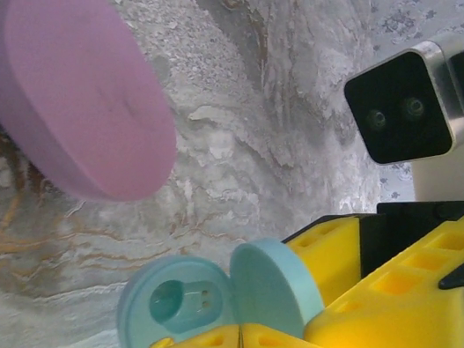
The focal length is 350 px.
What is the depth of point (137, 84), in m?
0.098
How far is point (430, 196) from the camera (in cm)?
15.5
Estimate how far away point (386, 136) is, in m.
0.147
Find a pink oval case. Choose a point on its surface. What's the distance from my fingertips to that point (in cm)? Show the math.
Where the fingertips would meet: pixel (239, 342), depth ~ 9.3 cm
Pink oval case: pixel (64, 77), depth ~ 8.0 cm
Ahead = object depth - fingertip depth = 8.0 - 9.3 = -1.3 cm
Right of the fingertips ~ -4.1 cm
Down from the fingertips ~ -6.6 cm
Distance = sqrt(ahead**2 + right**2 + down**2) = sqrt((-1.3)**2 + (-4.1)**2 + (-6.6)**2) = 7.9 cm
